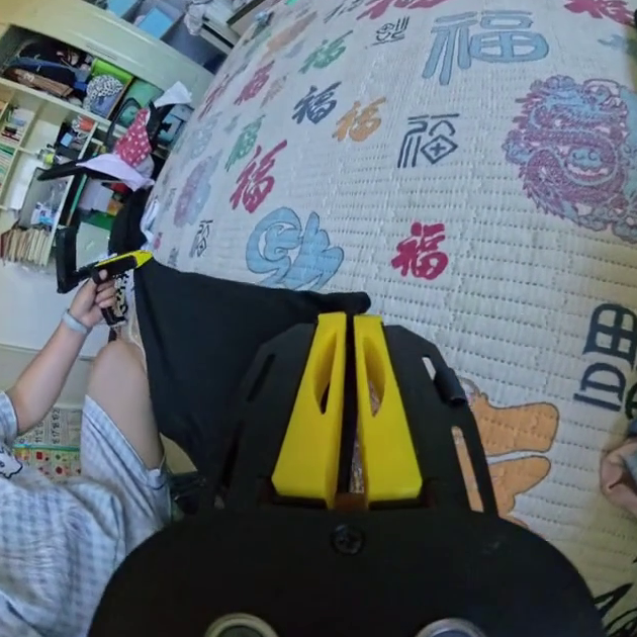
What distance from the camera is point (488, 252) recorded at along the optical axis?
0.170 m

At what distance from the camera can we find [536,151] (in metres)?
0.151

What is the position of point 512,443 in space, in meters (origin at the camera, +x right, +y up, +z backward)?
(0.120, -0.079, -0.142)

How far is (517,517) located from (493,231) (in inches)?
7.78

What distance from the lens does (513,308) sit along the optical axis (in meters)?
0.155

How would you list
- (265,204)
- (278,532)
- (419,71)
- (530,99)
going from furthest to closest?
(265,204) → (419,71) → (530,99) → (278,532)

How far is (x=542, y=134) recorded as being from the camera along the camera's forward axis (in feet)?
0.483

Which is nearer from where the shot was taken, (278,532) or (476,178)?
(278,532)

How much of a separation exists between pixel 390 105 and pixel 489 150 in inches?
5.11

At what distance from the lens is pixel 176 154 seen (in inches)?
30.70

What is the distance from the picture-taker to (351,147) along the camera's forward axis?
0.885ft

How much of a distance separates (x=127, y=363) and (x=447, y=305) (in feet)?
2.219

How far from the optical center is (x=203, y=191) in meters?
0.507

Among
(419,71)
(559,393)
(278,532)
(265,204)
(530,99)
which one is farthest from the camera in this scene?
(265,204)

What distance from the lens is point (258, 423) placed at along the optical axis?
0.244ft

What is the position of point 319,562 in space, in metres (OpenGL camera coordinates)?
(-0.001, -0.045, -0.041)

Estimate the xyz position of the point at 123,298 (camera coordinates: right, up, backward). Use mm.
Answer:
(-529, 54, -677)

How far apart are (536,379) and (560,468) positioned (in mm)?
61

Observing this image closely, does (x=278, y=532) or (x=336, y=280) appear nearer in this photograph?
(x=278, y=532)

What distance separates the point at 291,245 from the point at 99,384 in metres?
0.565

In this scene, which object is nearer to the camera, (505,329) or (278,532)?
(278,532)

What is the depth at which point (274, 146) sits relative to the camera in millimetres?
363

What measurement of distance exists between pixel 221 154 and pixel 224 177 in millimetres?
96
